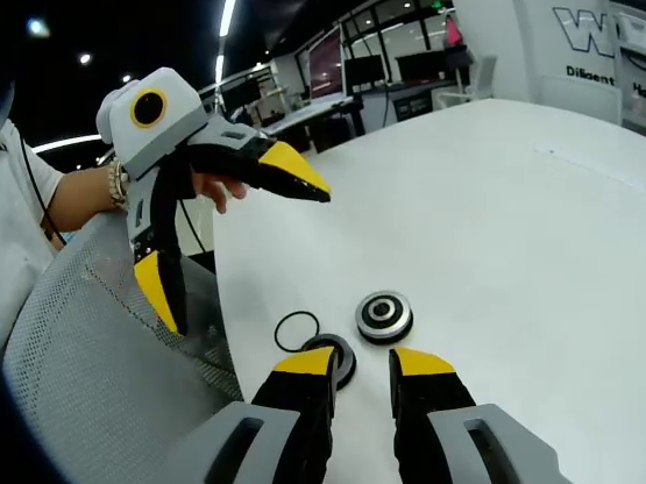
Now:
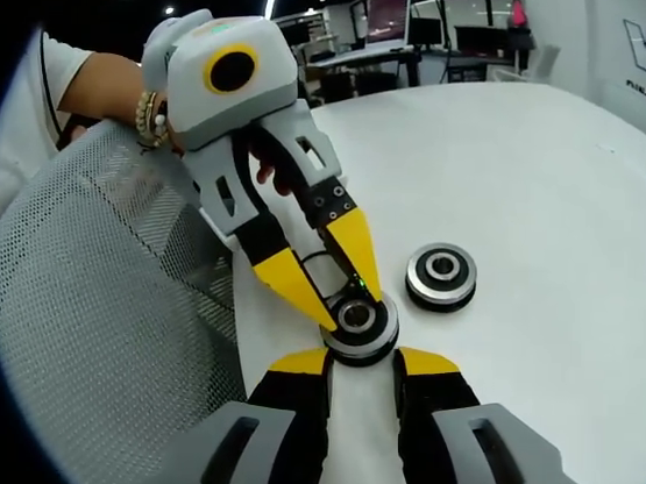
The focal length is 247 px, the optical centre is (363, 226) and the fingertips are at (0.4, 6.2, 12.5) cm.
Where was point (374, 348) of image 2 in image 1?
[339, 376]
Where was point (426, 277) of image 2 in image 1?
[370, 320]
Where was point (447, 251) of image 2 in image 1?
[385, 297]
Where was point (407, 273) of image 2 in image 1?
[356, 320]
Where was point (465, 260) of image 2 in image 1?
[399, 300]
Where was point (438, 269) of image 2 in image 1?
[378, 312]
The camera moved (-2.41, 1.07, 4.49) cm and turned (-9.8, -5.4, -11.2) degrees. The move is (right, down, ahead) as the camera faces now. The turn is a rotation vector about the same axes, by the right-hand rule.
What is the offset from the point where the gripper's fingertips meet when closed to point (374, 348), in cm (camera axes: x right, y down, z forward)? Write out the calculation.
In image 1: (339, 376)
Lens distortion: too large to triangulate
Depth ≈ 10.9 cm
Right of the camera ≈ 0.5 cm
Down from the camera ≈ 5.9 cm
Offset = (right, down, depth) - fingertips = (0.5, 5.9, 10.9) - (0.4, 6.2, 12.5) = (0.1, -0.3, -1.6) cm
Between the fingers? yes
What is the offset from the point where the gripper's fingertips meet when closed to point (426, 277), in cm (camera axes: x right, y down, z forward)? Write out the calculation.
In image 1: (370, 320)
Lens distortion: small
Without the rotation = (370, 320) rotated by (9.8, 5.4, 11.2) degrees = (379, 276)
Parallax in x = 379 - 426 = -47 px
Pixels from centre = 379 - 363 = 16 px
Depth = (focal length × move right - pixels from centre × move ahead) / parallax = (247 × (-2.41) - 16 × 4.49) / (-47) = (-595.27 - 71.84) / (-47) = -667.11 / (-47) = 14.2 cm
Right of the camera = (x - centre x) × depth / focal length = (426 - 363) × 14.2 / 247 = 3.6 cm
Down from the camera = (y - centre y) × depth / focal length = (277 - 226) × 14.2 / 247 = 2.9 cm
Offset = (right, down, depth) - fingertips = (3.6, 2.9, 14.2) - (0.4, 6.2, 12.5) = (3.2, -3.3, 1.7) cm
Between the fingers? no
